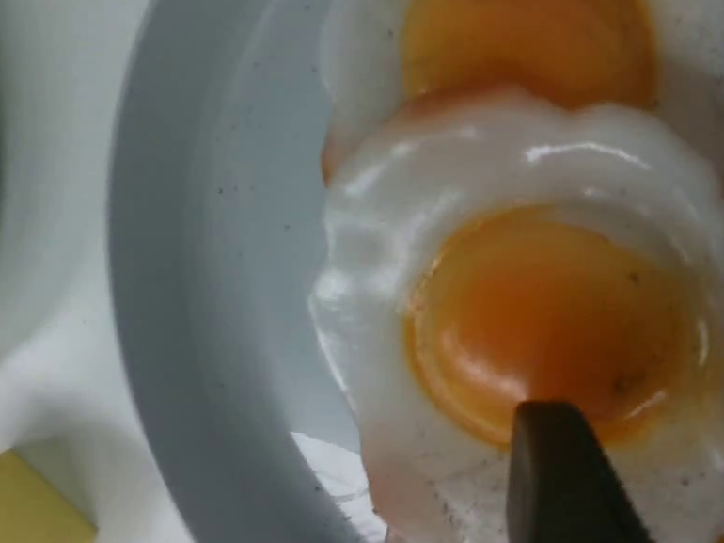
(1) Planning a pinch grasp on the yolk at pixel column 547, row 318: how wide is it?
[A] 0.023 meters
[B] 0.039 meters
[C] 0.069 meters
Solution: B
